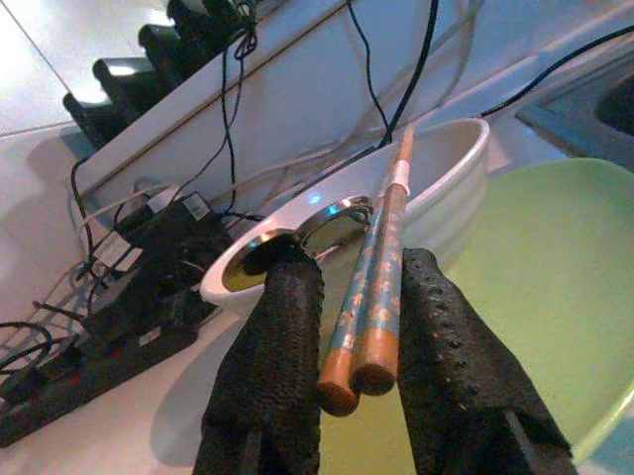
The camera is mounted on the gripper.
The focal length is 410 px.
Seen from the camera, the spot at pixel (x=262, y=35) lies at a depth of 490 millimetres.
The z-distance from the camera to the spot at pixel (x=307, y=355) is 67 millimetres.
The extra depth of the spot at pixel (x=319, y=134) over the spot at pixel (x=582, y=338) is 402 millimetres.
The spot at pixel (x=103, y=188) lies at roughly 673 millimetres from the camera.
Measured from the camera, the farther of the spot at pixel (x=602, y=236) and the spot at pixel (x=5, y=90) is the spot at pixel (x=5, y=90).
